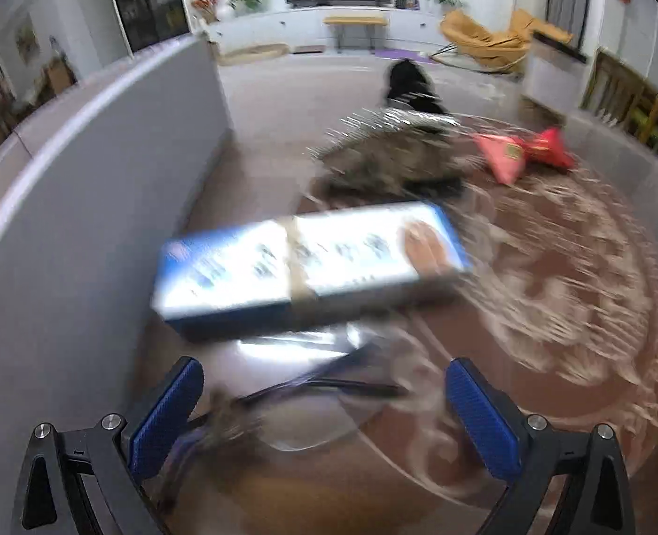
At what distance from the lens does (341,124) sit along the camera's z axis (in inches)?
8.91

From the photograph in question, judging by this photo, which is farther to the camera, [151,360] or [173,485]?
[151,360]

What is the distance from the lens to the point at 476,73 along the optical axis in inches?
13.13

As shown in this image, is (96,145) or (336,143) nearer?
(96,145)

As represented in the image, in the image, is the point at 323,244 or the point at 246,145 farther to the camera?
the point at 246,145

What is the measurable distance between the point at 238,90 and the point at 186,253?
279 mm

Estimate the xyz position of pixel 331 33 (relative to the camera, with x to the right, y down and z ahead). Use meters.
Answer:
(0.037, -2.060, 1.922)

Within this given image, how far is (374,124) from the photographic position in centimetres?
13.6

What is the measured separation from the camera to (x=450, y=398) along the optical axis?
10.1 cm

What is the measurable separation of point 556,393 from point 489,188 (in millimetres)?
142

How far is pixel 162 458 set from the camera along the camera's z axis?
6.3 centimetres

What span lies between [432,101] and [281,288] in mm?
168

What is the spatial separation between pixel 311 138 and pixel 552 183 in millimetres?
208

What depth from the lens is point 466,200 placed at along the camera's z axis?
171 mm

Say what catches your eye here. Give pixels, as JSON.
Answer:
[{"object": "grey partition", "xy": [72, 186]}]

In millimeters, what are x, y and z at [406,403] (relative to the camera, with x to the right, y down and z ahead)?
(33, 56, 108)

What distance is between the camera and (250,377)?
4.61 inches

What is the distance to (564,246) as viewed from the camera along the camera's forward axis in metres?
0.149
